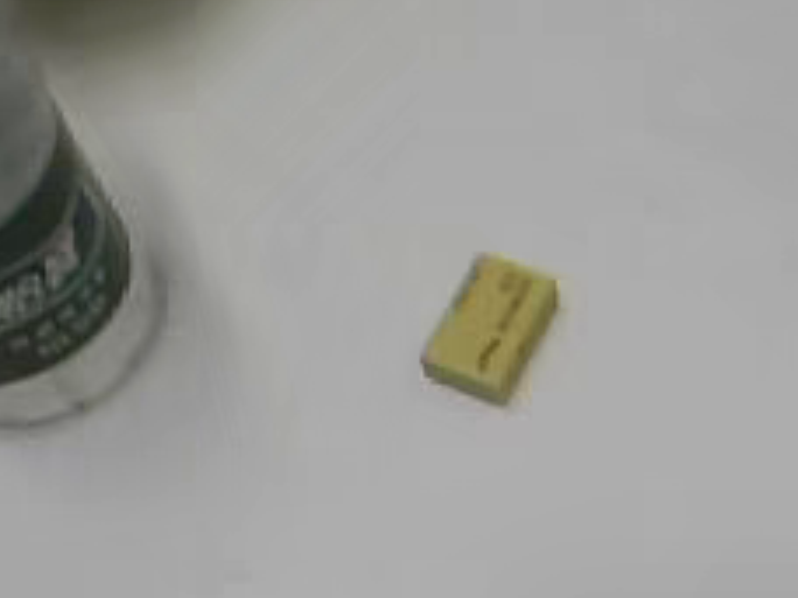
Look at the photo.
[request] what length is the yellow eraser at (484, 340)
A: 0.8 cm
B: 7.1 cm
C: 3.4 cm
D: 1.6 cm
[reply] C
[request] will need to grip the yellow eraser at (484, 340), how wide is it
A: 4.3 cm
B: 2.2 cm
[reply] B
[request] How far does the yellow eraser at (484, 340) lie from the point of view of this shot?
A: 20.1 cm
B: 159.3 cm
C: 79.8 cm
D: 40.0 cm
[reply] D
